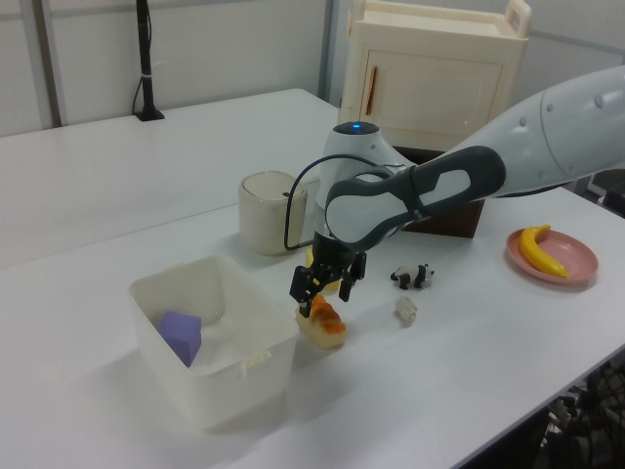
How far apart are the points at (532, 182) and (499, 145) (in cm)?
5.8
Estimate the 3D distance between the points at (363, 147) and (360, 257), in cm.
24.8
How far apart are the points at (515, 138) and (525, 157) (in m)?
0.025
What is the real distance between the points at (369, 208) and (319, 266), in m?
0.244
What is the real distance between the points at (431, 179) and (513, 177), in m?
0.093
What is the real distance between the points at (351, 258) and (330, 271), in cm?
4.5
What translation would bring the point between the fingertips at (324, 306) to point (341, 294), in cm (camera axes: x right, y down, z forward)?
3.1, -1.8, 2.5
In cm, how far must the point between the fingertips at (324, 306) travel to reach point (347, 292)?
4.8
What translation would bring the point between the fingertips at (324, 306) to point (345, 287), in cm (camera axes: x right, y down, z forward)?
3.7, -3.2, 1.0
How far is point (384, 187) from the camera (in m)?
0.747
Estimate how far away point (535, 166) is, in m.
0.665
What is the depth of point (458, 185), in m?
0.693
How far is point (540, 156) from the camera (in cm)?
65.7
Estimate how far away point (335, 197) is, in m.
0.792
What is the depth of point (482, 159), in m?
0.673
